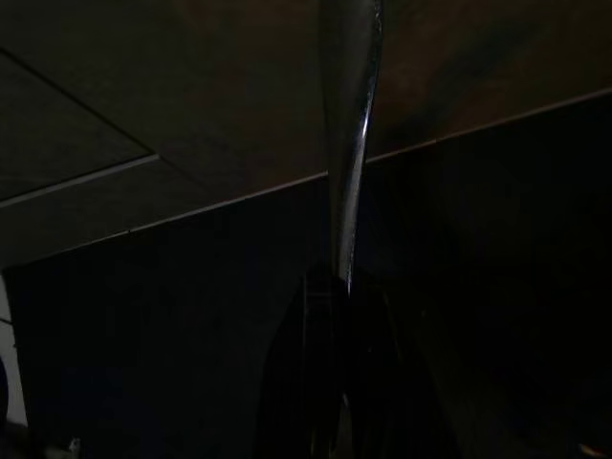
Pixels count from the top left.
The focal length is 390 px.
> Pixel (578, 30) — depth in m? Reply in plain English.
The camera sees pixel (578, 30) at a depth of 0.364m.
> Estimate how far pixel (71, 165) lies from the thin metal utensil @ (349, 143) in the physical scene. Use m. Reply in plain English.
The 3D distance between the thin metal utensil @ (349, 143) and pixel (71, 165) comes to 0.358m.
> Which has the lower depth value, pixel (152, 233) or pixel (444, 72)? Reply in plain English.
Looking at pixel (152, 233) and pixel (444, 72), the camera sits closer to pixel (444, 72).
